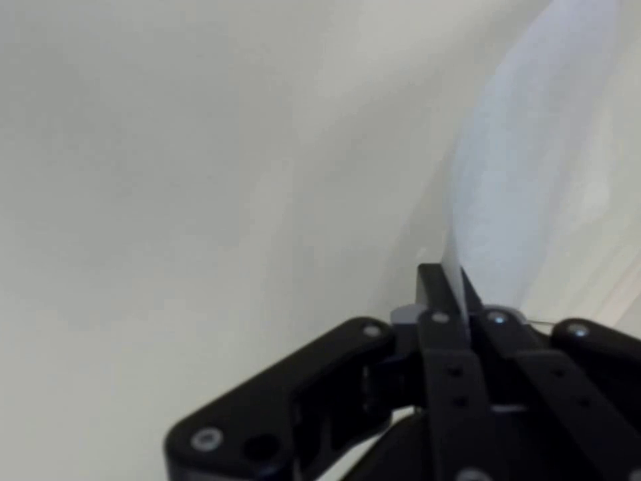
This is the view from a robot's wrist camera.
the spot at pixel (x=154, y=256) distance from viewpoint: 25.7 cm
sensor-to-spot at pixel (x=452, y=286) distance: 14.6 cm
the spot at pixel (x=205, y=317) camera distance: 29.1 cm
distance the spot at pixel (x=47, y=28) to the spot at pixel (x=216, y=220): 10.7 cm
depth order the spot at pixel (x=117, y=40) vs the spot at pixel (x=606, y=182) - farther: the spot at pixel (x=606, y=182)
farther from lens, the spot at pixel (x=47, y=28) or the spot at pixel (x=216, y=220): the spot at pixel (x=216, y=220)
